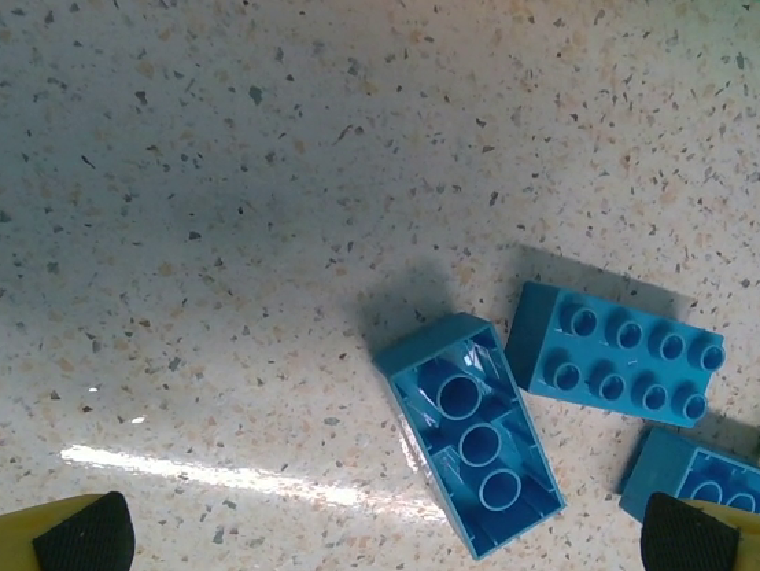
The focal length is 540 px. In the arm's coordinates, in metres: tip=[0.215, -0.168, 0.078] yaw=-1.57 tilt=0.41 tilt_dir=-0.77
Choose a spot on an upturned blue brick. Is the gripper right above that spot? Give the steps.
Upturned blue brick: at (476, 455)
Spot straight below the gripper: (320, 405)
Offset right in the picture ≈ 0.041 m
Offset up in the picture ≈ -0.012 m
Picture right, in the arm's axes = (cos(yaw), sin(yaw)) = (cos(-1.57), sin(-1.57)) = (0.001, -1.000)
Picture up, in the arm's axes = (-sin(yaw), cos(yaw)) = (1.000, 0.001)
Move = offset right · picture right + offset up · picture up = 0.041 · (0.001, -1.000) + (-0.012) · (1.000, 0.001) = (-0.012, -0.041) m
Goal = tip + move = (0.215, -0.168) + (-0.012, -0.041) = (0.203, -0.209) m
Length of the move = √((-0.012)² + (-0.041)²) = 0.043 m
Lined up (within 0.02 m)? 0.043 ≥ 0.02, so no
